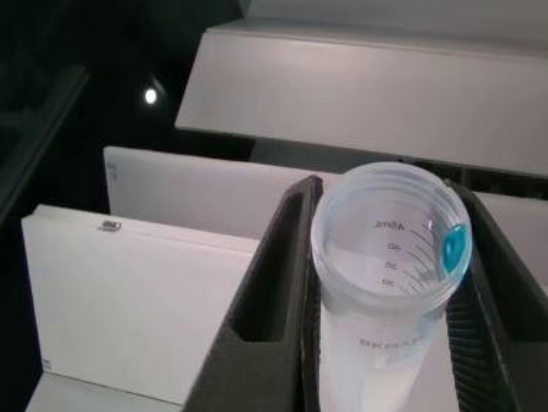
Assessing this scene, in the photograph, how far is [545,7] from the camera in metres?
1.843

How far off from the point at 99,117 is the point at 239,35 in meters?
1.158

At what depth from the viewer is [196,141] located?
76.18 inches

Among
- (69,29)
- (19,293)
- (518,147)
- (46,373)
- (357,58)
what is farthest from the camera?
(69,29)

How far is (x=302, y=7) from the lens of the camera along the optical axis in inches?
85.36

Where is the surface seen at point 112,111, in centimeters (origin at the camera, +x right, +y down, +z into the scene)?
(-86.3, -51.3, 266.5)

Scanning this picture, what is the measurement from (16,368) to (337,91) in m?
2.034

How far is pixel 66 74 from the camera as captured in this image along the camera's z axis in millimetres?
2461

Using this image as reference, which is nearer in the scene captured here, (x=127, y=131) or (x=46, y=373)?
(x=46, y=373)

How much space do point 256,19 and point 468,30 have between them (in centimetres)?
95.1

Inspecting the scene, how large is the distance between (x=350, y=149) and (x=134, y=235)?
2.689 feet

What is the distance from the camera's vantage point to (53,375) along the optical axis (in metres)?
1.282

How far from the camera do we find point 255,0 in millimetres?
2256

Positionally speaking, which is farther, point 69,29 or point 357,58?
point 69,29

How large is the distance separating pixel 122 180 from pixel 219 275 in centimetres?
51.3

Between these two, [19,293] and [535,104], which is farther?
[19,293]

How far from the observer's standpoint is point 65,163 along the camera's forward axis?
2466mm

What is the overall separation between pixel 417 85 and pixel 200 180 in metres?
0.820

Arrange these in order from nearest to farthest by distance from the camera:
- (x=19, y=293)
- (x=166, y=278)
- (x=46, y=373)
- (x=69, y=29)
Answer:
1. (x=166, y=278)
2. (x=46, y=373)
3. (x=19, y=293)
4. (x=69, y=29)

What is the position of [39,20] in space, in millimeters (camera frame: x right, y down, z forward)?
(-1123, -896, 2414)

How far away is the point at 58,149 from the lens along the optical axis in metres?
2.448

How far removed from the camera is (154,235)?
3.416 ft

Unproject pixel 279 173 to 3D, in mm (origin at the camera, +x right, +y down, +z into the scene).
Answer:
(19, -81, 1181)
